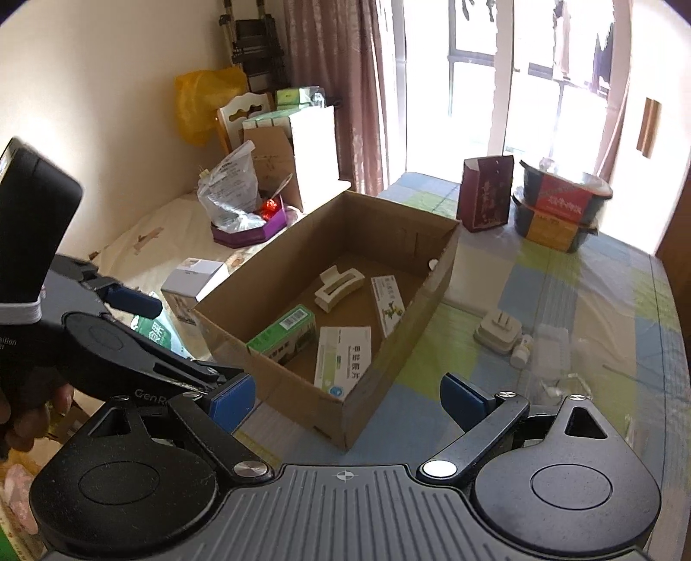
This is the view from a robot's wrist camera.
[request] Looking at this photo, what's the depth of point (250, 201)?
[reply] 122.3 centimetres.
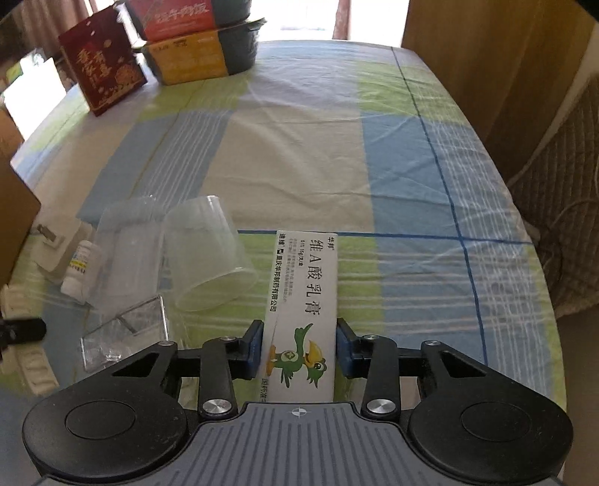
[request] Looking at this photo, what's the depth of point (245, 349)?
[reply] 10.1 centimetres.
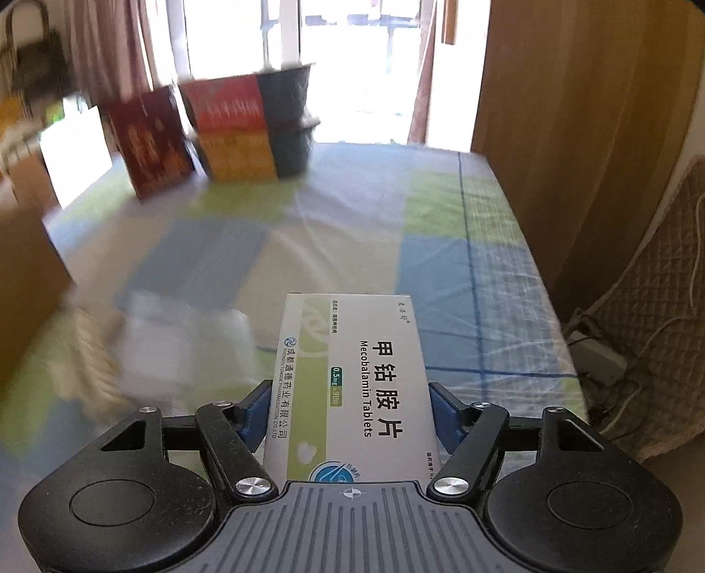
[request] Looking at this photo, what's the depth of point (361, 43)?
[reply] 147.6 centimetres.
